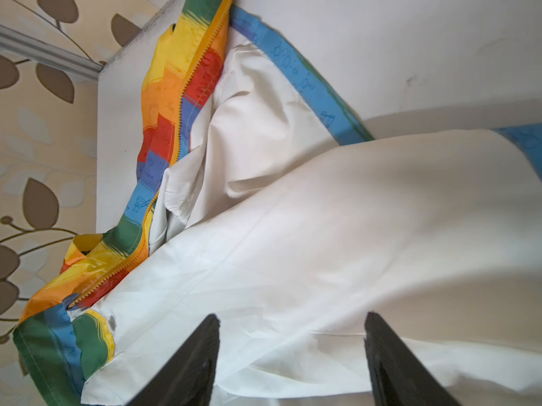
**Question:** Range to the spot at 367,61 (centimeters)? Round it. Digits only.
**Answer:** 17

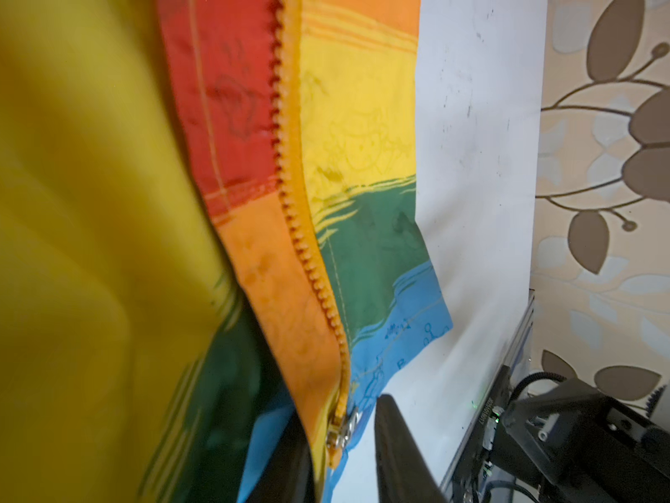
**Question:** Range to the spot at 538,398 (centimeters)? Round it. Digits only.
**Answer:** 17

